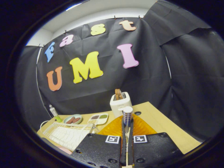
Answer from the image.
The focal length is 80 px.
The straight-line distance between the spoon at (127, 116) and the white divided dish at (97, 118) is 20.8in.
From the look of it, pixel (126, 118) is 3.8in from the camera.
Seen from the camera, of the white toaster at (120, 104) and the spoon at (127, 116) the further one is the white toaster.
When pixel (127, 57) and the white divided dish at (97, 118) are compared by distance to the camera, the closer is the white divided dish at (97, 118).
The distance of the wooden table at (163, 123) from pixel (125, 90) is about 20.3in.
